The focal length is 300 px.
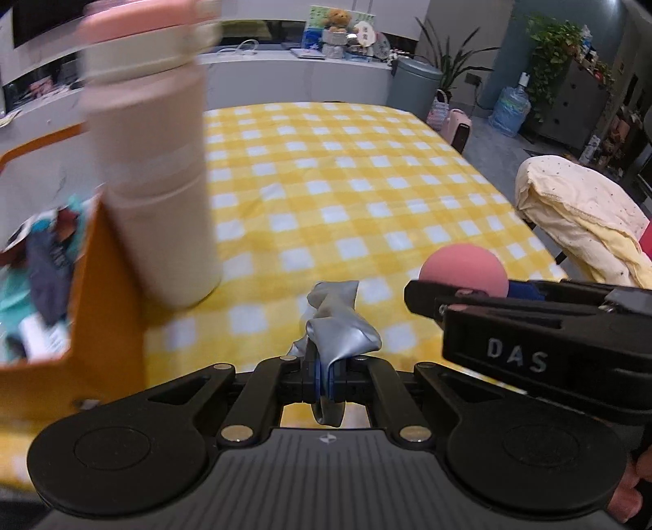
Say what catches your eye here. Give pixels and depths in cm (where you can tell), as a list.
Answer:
- pink cap (138, 20)
- orange box (110, 264): 17.6 cm

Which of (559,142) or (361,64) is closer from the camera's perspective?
(361,64)

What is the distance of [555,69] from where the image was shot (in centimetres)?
153.8

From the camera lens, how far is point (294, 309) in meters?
0.277

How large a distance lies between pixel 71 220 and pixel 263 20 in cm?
156.8

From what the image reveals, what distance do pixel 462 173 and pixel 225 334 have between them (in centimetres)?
46.9

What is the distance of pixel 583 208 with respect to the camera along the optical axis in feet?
1.407

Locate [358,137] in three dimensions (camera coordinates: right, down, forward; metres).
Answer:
(0.053, -0.239, 0.514)

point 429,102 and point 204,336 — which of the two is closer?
point 204,336

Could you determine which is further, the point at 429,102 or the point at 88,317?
the point at 429,102

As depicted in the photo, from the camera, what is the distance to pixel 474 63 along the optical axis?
1674mm

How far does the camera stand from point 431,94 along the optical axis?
1.334 metres

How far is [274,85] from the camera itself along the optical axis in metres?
1.280

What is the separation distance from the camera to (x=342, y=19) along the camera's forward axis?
122.0 cm

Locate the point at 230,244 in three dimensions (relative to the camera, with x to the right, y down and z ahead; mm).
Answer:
(-104, -27, 311)

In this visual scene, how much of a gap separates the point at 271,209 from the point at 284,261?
0.081 meters

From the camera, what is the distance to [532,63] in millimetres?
1675

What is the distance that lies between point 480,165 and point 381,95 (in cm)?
67.1
